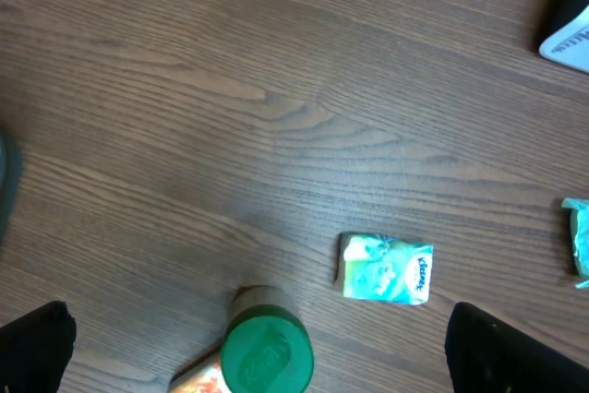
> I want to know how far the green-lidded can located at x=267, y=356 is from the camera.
Approximately 23.9 centimeters
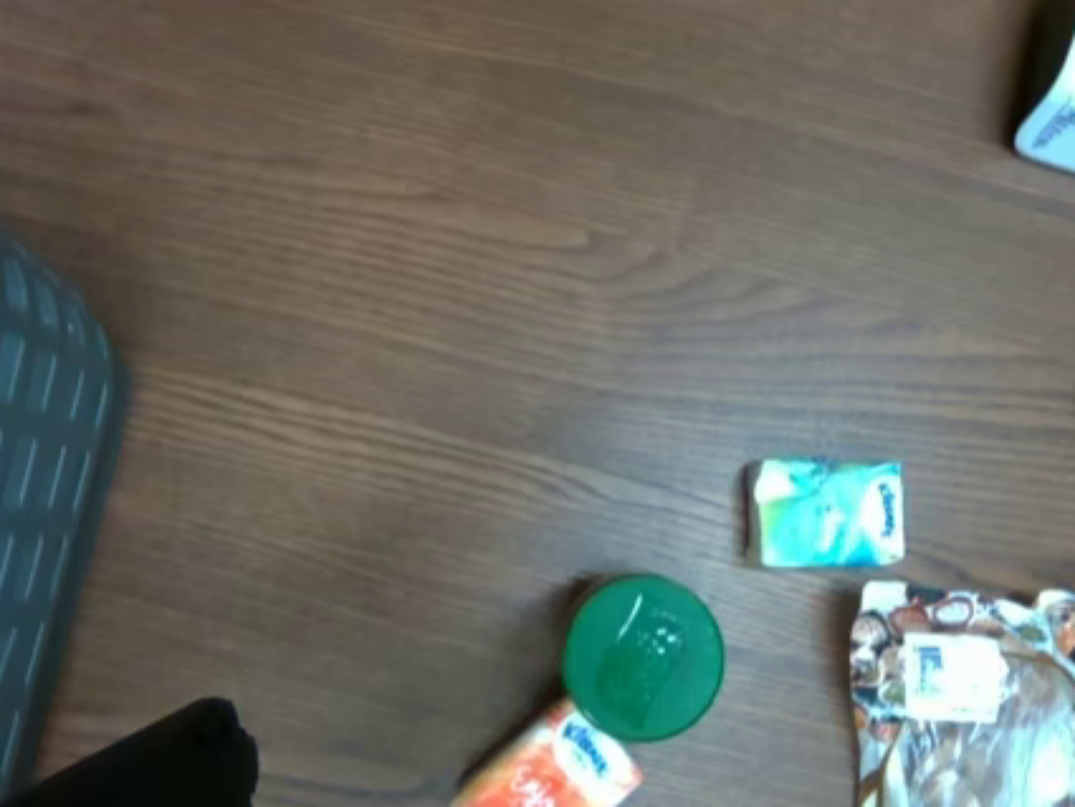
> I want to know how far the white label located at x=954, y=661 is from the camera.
Approximately 39.5 centimeters
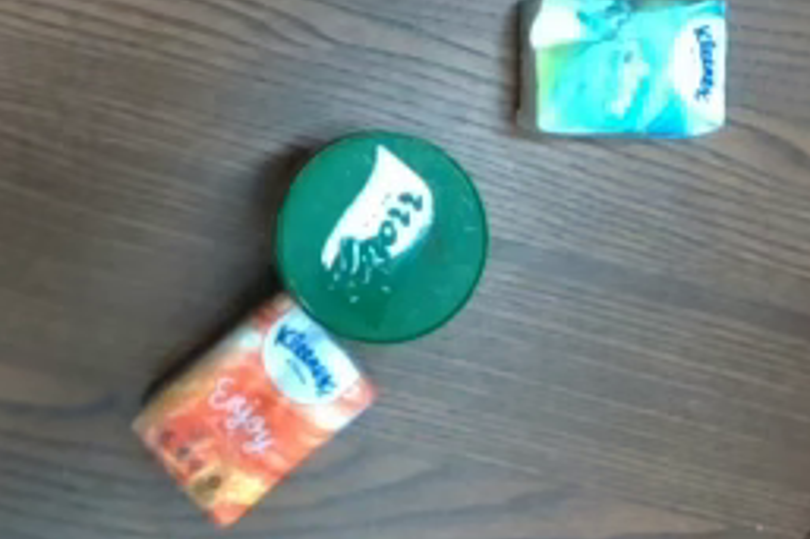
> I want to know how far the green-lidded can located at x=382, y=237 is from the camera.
Approximately 30.7 centimeters
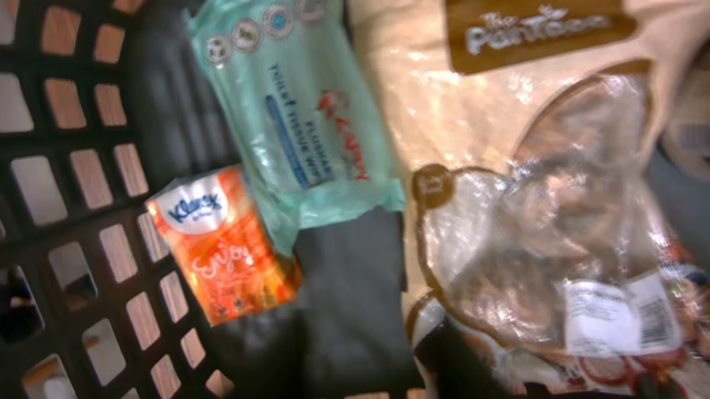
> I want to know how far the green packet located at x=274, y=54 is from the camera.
Approximately 15.8 centimeters
